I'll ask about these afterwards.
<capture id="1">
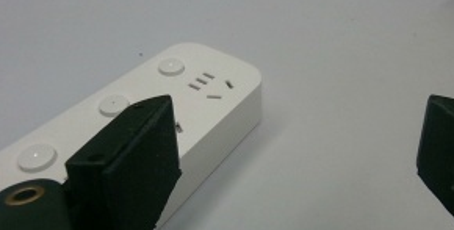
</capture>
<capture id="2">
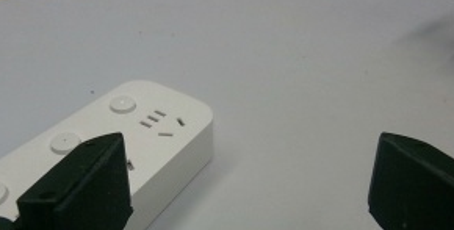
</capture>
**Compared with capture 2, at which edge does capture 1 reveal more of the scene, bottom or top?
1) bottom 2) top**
1

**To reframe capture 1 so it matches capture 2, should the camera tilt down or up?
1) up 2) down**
1

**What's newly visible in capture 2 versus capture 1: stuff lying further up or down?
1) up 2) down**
1

